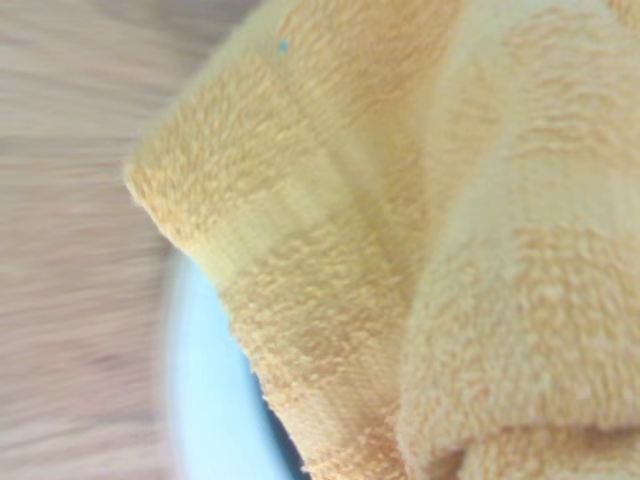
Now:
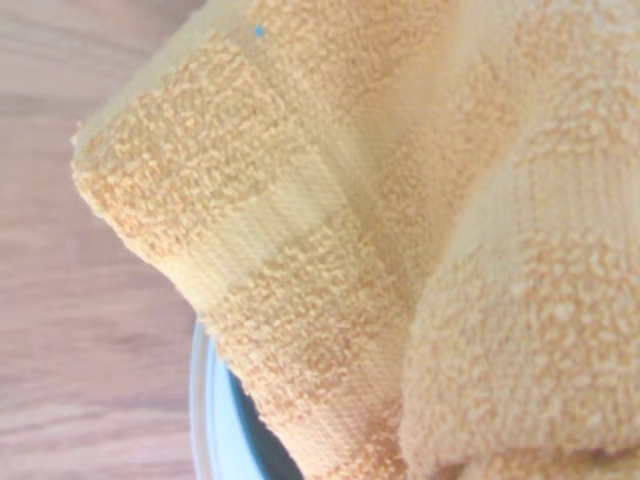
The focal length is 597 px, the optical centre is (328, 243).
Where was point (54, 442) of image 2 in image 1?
[44, 456]
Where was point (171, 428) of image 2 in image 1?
[151, 440]
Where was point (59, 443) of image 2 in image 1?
[49, 457]
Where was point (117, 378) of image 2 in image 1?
[98, 395]
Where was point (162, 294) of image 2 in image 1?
[135, 315]
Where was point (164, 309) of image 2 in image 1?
[138, 329]
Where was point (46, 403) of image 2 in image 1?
[35, 421]
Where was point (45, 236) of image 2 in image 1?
[26, 266]
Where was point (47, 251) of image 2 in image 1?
[28, 280]
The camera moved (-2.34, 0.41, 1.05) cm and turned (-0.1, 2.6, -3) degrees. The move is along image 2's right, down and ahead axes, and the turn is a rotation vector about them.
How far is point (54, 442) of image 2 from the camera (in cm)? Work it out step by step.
Same point in image 1: (44, 456)
Lens distortion: small
Corrected for the turn = (44, 456) rotated by (0.1, -2.6, 3) degrees = (-1, 444)
Shift in x = -1 - 54 = -55 px
Pixels from centre = -1 - 328 = -329 px
Depth = (focal length * move right - pixels from centre * move ahead) / shift = (597 * (-2.34) - (-329) * 1.05) / (-55) = (-1396.98 - (-345.45)) / (-55) = -1051.53 / (-55) = 19.1 cm
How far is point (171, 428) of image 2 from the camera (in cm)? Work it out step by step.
Same point in image 1: (151, 440)
Lens distortion: small
Corrected for the turn = (151, 440) rotated by (0.1, -2.6, 3) degrees = (111, 431)
Shift in x = 111 - 171 = -60 px
Pixels from centre = 111 - 328 = -217 px
Depth = (focal length * move right - pixels from centre * move ahead) / shift = (597 * (-2.34) - (-217) * 1.05) / (-60) = (-1396.98 - (-227.85)) / (-60) = -1169.13 / (-60) = 19.5 cm
